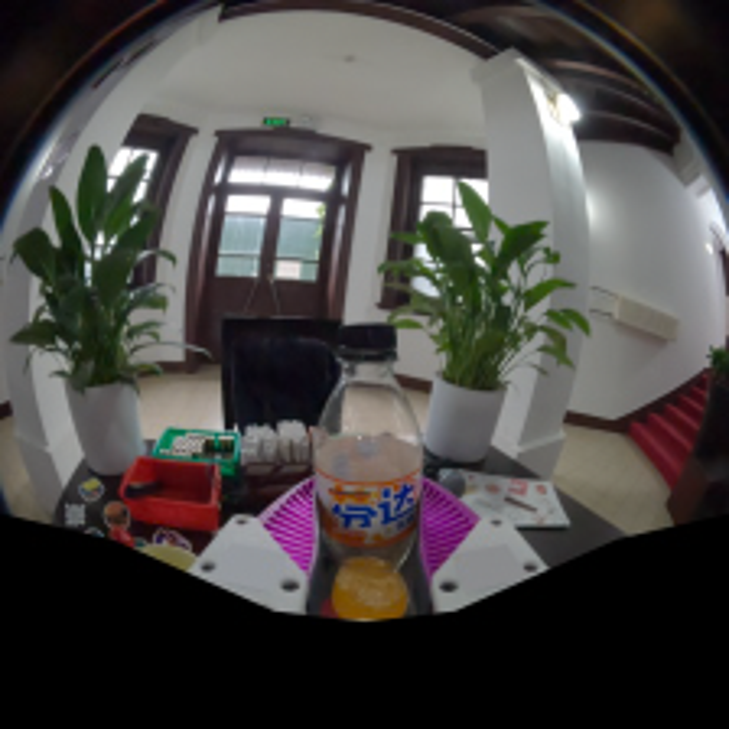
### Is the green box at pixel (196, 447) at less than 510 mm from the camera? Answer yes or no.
yes

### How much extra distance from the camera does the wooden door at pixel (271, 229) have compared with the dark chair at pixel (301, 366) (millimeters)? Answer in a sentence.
The depth of the wooden door at pixel (271, 229) minus the depth of the dark chair at pixel (301, 366) comes out to 2232 mm.

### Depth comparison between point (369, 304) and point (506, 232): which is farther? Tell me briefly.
For point (369, 304) versus point (506, 232), the deeper object is point (369, 304).

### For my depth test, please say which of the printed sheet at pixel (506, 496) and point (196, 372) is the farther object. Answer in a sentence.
Of the pair the printed sheet at pixel (506, 496) and point (196, 372), the one farther out is point (196, 372).

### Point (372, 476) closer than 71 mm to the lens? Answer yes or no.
no

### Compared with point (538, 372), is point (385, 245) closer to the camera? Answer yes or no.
no

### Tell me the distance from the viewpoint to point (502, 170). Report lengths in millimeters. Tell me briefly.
Looking through the camera, point (502, 170) is about 1113 mm away.

